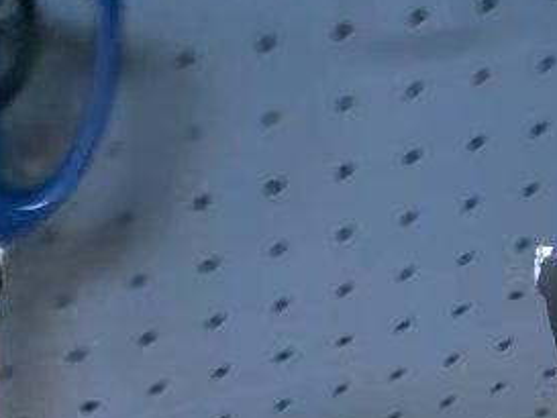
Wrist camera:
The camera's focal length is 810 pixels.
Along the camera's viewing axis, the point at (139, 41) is 22.9 cm out.
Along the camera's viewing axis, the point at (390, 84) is 26.5 cm out.
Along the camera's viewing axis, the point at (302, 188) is 27.6 cm out.
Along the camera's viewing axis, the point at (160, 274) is 27.4 cm out.
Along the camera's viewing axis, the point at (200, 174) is 25.9 cm out.
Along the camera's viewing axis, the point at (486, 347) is 34.1 cm out.
